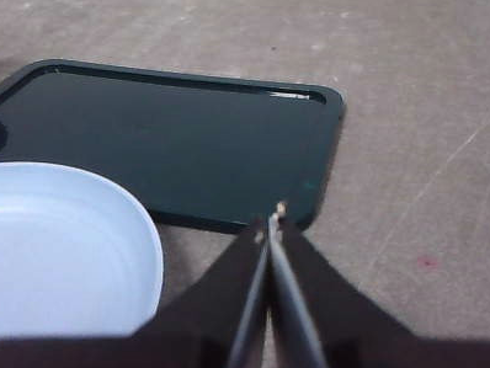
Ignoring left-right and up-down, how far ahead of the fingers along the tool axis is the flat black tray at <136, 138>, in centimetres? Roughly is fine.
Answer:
25cm
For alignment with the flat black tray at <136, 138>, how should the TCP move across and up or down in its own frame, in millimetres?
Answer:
left: 92mm, down: 76mm
